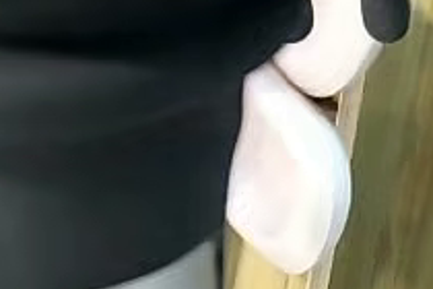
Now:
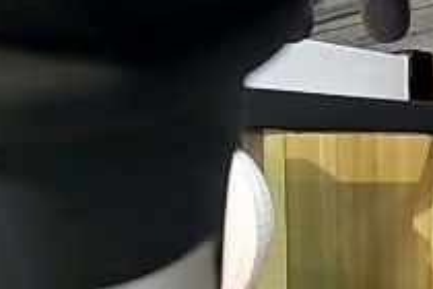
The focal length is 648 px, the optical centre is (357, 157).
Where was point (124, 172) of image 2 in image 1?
on the gripper
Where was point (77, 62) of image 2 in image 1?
on the gripper
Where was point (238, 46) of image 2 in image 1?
on the gripper
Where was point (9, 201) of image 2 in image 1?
on the gripper
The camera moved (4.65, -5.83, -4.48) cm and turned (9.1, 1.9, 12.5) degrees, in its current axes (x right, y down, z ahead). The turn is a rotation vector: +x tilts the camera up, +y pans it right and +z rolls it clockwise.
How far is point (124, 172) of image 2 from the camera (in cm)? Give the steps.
Match in image 1: it moves with the camera, so can't triangulate
Depth ≈ 5.5 cm
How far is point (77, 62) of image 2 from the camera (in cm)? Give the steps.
Match in image 1: it moves with the camera, so can't triangulate
Depth ≈ 4.9 cm
